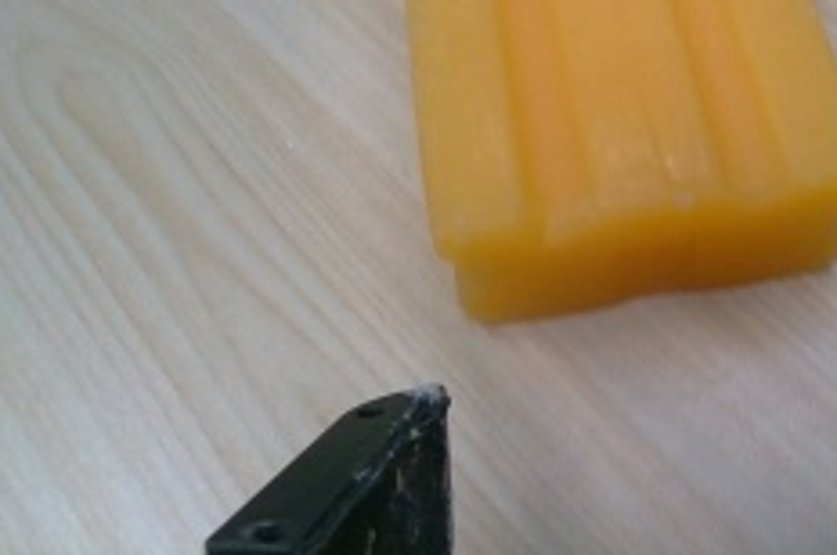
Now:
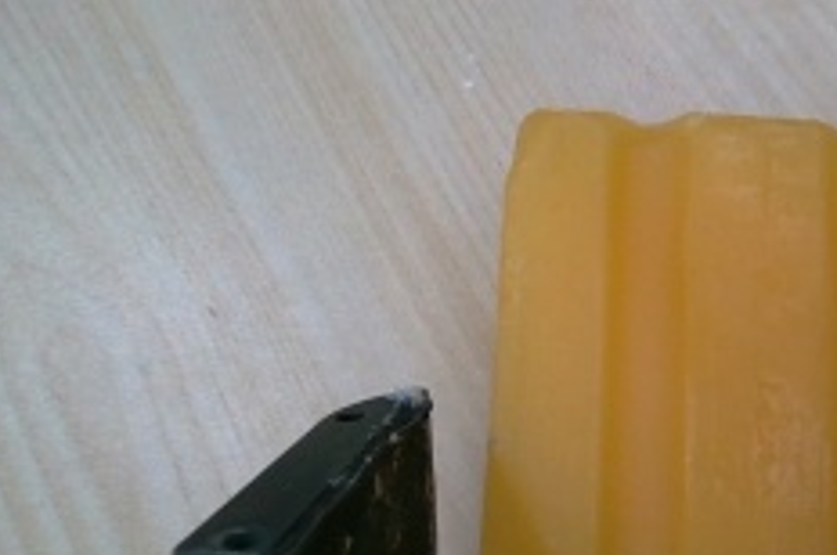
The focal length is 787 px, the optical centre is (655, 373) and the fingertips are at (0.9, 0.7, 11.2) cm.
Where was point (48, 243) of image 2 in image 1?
[53, 25]
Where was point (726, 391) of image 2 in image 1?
out of view
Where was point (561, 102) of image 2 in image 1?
out of view
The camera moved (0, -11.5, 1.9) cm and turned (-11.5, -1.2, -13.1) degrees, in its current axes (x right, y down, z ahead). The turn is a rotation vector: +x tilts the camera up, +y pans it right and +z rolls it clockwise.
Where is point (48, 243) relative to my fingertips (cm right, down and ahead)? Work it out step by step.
Match in image 1: (53, 25)
Lens distortion: small
Without the rotation = (53, 25) rotated by (11.5, 1.2, 13.1) degrees = (122, -327)
Shift in y = -327 − 243 = -570 px
Pixels from centre = -327 − 373 = -700 px
Depth = (focal length × move down − pixels from centre × move ahead) ÷ shift = (787 × (-11.5) − (-700) × 1.9) ÷ (-570) = (-9050.5 − (-1330)) ÷ (-570) = -7720.5 ÷ (-570) = 13.5 cm
Right of the camera = (x − centre x) × depth ÷ focal length = (48 − 655) × 13.5 ÷ 787 = -10.4 cm
Down from the camera = (y − centre y) × depth ÷ focal length = (243 − 373) × 13.5 ÷ 787 = -2.2 cm
From the fingertips = (right, down, depth) − fingertips = (-10.4, -2.2, 13.5) − (0.9, 0.7, 11.2) = (-11.3, -2.9, 2.3) cm
Between the fingers? no
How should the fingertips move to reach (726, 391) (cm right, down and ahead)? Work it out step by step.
Match in image 1: out of view, so can't triangulate
Depth ≈ 10.5 cm
Right of the camera = (x − centre x) × depth ÷ focal length = (726 − 655) × 10.5 ÷ 787 = 0.9 cm
Down from the camera = (y − centre y) × depth ÷ focal length = (391 − 373) × 10.5 ÷ 787 = 0.2 cm
From the fingertips = (right, down, depth) − fingertips = (0.9, 0.2, 10.5) − (0.9, 0.7, 11.2) = (0.0, -0.5, -0.7) cm
Between the fingers? yes
